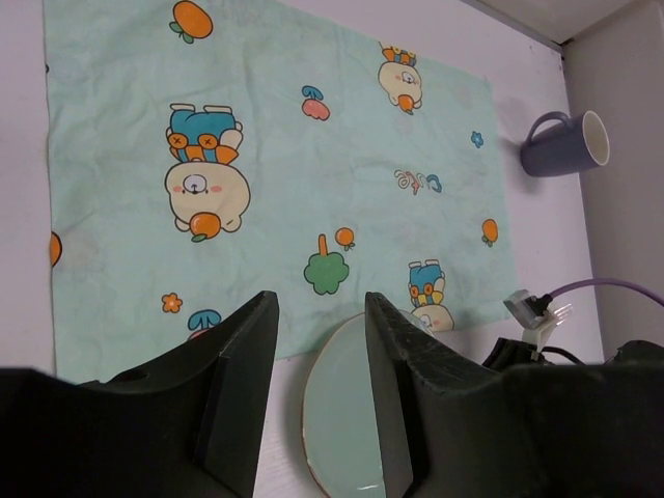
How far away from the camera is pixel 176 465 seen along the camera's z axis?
0.204 ft

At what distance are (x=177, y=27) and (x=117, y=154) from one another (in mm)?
130

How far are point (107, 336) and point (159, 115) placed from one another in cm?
17.9

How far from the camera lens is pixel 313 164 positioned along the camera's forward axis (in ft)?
1.346

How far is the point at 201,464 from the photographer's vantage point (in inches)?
2.66

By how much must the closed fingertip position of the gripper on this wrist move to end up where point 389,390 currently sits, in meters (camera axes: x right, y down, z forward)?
(0.017, 0.012, -0.065)

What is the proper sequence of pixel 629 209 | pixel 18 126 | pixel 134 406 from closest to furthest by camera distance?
pixel 134 406 < pixel 18 126 < pixel 629 209

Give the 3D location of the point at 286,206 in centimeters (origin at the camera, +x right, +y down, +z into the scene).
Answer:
(-4.6, -4.6, 38.9)

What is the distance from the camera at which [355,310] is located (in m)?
0.424

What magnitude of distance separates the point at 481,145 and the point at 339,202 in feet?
0.942

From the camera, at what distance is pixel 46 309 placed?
0.901 feet

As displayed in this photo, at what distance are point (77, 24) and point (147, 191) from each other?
0.442ft

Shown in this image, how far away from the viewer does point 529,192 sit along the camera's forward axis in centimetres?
65.2

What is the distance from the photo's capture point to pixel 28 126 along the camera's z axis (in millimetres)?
281

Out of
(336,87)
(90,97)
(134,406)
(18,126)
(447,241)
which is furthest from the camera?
(447,241)

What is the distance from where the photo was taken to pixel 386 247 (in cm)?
45.8

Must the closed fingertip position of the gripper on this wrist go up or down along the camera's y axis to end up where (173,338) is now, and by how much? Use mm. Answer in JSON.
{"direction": "down", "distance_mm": 50}

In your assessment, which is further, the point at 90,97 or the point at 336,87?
the point at 336,87

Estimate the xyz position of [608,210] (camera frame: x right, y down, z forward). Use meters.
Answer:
(0.526, -0.086, 0.773)

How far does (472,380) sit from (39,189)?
0.319 metres

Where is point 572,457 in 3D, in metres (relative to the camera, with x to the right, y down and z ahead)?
(0.017, 0.015, 0.029)

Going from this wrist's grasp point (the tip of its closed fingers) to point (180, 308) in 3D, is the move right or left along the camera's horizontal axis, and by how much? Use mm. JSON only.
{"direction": "left", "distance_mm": 118}

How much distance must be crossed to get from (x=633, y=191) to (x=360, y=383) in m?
0.665

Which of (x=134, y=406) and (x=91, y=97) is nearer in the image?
(x=134, y=406)

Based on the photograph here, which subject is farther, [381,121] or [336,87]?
[381,121]

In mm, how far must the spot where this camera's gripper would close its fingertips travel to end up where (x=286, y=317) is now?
235

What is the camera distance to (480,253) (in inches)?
22.01
